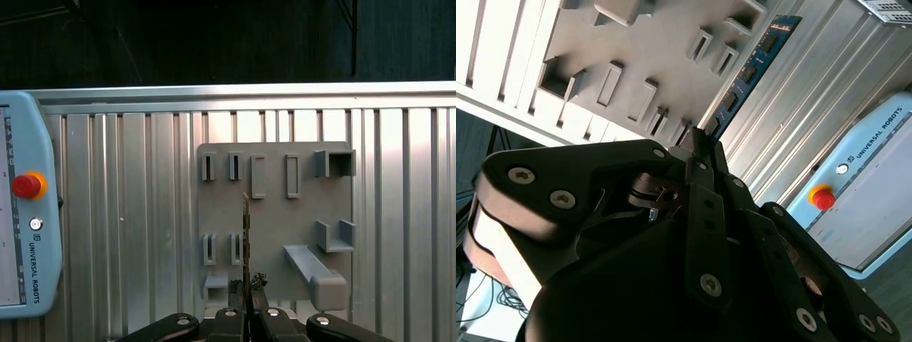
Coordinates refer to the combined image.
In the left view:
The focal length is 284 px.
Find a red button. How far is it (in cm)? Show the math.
Pixel: (27, 185)
Edges: (26, 175), (26, 197)
Apparent span = 197 - 175 = 22 px
Actual span ≈ 2.8 cm
Depth = focal length · actual span / apparent span = 284 · 2.8 / 22 = 36.1 cm
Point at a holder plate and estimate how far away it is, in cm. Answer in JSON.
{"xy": [275, 229], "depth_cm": 38.3}
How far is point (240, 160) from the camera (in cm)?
36.1
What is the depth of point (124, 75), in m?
1.216
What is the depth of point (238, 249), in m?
0.369
